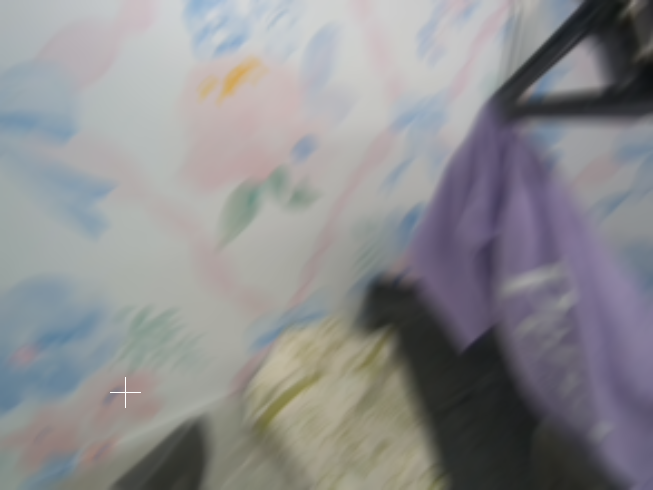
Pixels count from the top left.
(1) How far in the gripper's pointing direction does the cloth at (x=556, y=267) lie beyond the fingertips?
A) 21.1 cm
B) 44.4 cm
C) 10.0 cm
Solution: C
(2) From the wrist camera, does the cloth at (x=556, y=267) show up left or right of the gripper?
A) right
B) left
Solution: A
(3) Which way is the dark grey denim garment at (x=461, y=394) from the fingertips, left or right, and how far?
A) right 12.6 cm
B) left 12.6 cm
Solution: A
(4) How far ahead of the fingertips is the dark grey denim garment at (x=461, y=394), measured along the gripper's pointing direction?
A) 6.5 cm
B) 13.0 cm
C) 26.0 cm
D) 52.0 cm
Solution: C
